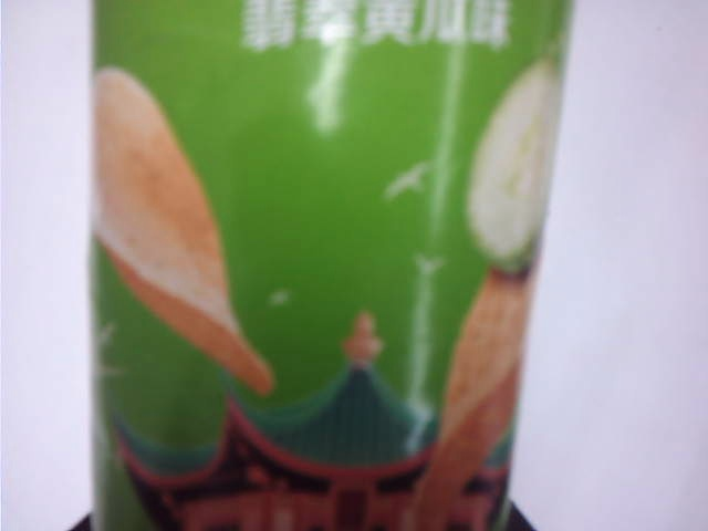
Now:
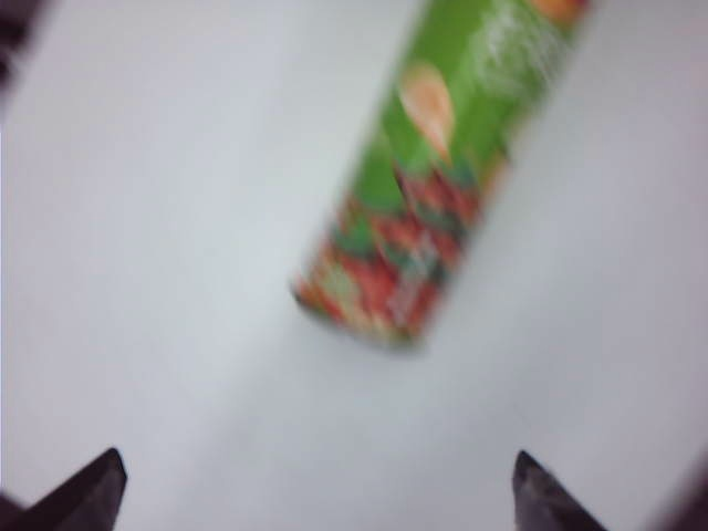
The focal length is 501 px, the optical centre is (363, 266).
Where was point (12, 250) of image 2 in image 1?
out of view
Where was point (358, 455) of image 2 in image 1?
out of view
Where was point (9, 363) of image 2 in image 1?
out of view
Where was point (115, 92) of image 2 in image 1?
out of view
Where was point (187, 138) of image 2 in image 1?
out of view
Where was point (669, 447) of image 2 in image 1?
out of view
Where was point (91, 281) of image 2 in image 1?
out of view
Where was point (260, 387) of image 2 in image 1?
out of view
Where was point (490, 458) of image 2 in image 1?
out of view
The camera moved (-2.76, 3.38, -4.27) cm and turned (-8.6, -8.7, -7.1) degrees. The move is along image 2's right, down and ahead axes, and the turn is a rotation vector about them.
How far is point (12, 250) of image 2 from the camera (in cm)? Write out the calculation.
Match in image 1: out of view, so can't triangulate
Estimated depth ≈ 29.6 cm
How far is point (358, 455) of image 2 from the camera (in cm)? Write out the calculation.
Match in image 1: out of view, so can't triangulate
Estimated depth ≈ 27.1 cm
